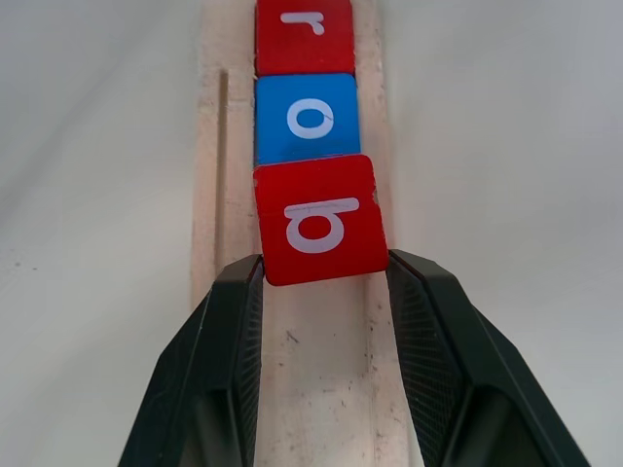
The 3D distance between the point at (383, 318) and the tray seen at (321, 389) comes to one inch.
The point at (411, 305) lies at a distance from the point at (348, 73) of about three inches.
The tray seen at (321, 389) is at a depth of four inches.
The point at (383, 318) lies at roughly four inches from the camera.
Taking depth into account, the point at (268, 80) and the point at (327, 193) are two inches apart.
The range from the camera to the point at (366, 137) is five inches.
The point at (348, 73) appears at a camera distance of five inches.
